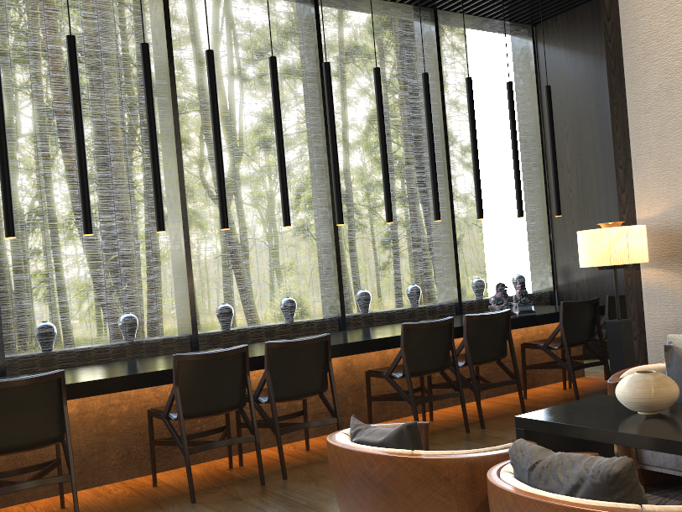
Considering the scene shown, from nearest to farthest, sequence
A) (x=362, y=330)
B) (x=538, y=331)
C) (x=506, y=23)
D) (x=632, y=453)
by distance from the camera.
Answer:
(x=632, y=453)
(x=362, y=330)
(x=538, y=331)
(x=506, y=23)

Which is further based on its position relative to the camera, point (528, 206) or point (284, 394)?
point (528, 206)

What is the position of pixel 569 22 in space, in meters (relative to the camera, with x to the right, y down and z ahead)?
(2.57, -2.63, 8.39)

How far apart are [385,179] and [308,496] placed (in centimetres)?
285

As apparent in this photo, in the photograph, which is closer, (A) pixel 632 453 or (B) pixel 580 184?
(A) pixel 632 453

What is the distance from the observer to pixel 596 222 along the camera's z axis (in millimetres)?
8217

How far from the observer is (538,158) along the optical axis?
28.9 ft

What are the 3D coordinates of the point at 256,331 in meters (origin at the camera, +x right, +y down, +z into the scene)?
(-0.76, 0.69, 6.69)

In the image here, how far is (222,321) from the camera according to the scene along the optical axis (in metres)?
6.52

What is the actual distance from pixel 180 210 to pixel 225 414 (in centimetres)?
218

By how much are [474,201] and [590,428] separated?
5.60 metres

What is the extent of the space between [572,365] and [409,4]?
4.14 metres

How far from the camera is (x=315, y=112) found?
728 cm

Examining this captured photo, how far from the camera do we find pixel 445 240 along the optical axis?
8.04 meters

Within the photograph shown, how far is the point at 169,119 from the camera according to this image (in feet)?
21.0

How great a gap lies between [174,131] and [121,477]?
9.67 feet

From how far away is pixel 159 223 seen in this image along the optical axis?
500 cm

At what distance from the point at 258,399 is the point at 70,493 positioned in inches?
50.2

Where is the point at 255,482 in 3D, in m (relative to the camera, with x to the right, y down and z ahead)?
(-0.51, 1.35, 4.40)

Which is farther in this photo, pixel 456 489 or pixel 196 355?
pixel 196 355

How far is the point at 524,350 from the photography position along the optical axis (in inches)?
246

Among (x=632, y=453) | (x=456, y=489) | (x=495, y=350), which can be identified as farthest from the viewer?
(x=495, y=350)

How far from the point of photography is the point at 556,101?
8.60 metres
